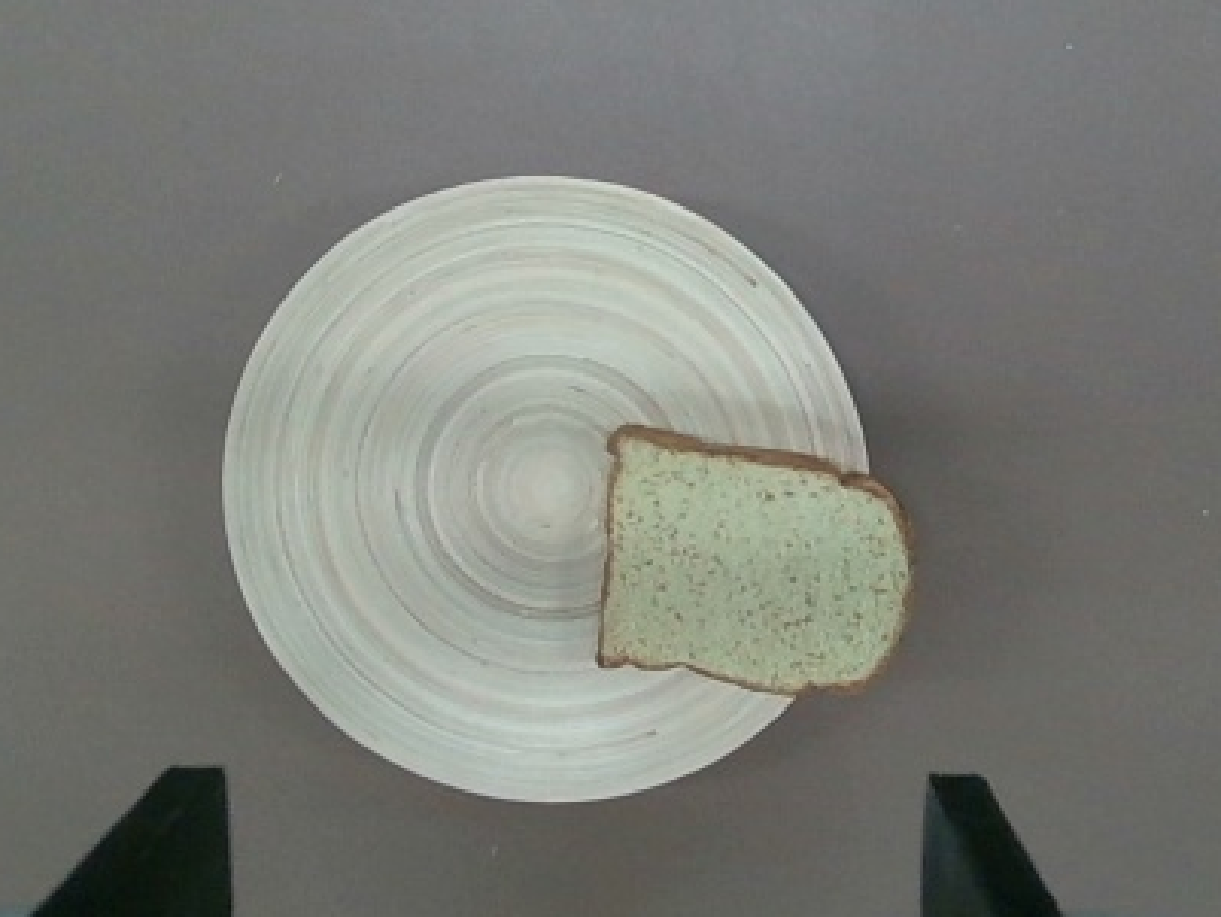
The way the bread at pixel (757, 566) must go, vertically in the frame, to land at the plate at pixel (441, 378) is up.
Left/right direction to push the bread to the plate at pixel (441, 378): left.
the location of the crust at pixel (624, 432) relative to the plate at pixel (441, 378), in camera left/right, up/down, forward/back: 8.6 cm to the right, 2.5 cm down and 0.6 cm back
